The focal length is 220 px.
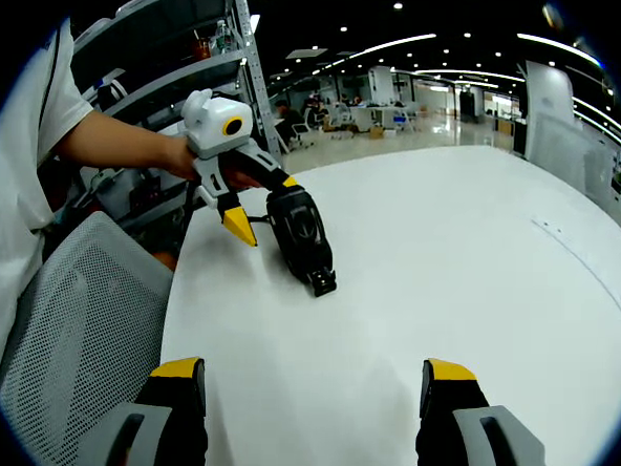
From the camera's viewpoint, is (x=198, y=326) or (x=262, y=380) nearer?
(x=262, y=380)

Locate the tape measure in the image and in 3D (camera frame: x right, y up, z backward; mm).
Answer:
[302,236], at (-8, -4, -226)

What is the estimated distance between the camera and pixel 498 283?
0.560ft

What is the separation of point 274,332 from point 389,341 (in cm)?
10.4

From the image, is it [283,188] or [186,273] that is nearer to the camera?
[283,188]

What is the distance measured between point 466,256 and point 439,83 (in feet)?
19.86

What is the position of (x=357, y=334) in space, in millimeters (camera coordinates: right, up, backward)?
(40, -86, -172)

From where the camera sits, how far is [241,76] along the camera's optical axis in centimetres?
115.2

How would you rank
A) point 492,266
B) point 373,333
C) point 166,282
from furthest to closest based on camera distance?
point 166,282
point 492,266
point 373,333

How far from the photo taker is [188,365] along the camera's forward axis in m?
0.08

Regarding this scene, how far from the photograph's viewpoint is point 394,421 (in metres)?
0.10

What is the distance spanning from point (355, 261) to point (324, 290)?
56mm

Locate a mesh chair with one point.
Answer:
[71,331]

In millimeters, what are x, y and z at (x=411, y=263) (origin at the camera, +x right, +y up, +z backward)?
(113, -33, -229)

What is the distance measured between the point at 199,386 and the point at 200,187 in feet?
0.79

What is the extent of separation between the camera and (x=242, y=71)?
105.7 cm

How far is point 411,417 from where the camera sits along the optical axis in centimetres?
9.9

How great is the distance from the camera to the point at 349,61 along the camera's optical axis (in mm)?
4345

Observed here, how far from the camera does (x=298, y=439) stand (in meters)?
0.10
